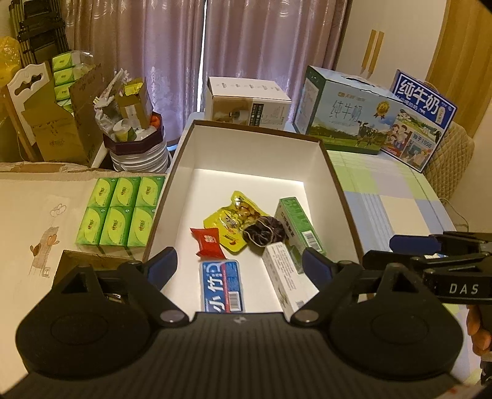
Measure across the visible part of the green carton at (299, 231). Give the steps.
Actual size ≈ 4.1 cm
Opposite edges: (287, 237), (312, 225)
Size in pixels = √((312 − 287)² + (237 − 225)²) = 28 px
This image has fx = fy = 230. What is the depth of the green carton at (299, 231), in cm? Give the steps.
Distance from the camera = focal length × actual size / size in pixels = 230 × 4.1 / 28 = 33.7 cm
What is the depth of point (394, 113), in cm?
49.3
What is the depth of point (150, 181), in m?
0.643
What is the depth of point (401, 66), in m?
0.602
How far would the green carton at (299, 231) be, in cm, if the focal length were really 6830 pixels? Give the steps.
Distance from the camera = focal length × actual size / size in pixels = 6830 × 4.1 / 28 = 1000.1 cm
